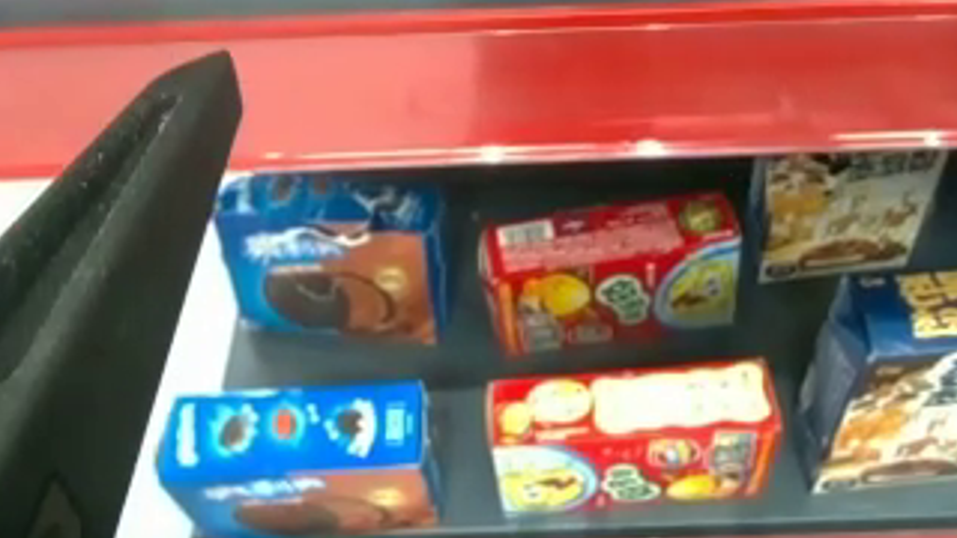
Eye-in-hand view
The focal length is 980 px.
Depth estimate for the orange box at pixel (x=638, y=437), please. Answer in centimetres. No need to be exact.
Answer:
47 centimetres
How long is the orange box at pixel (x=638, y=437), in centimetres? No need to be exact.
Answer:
14 centimetres
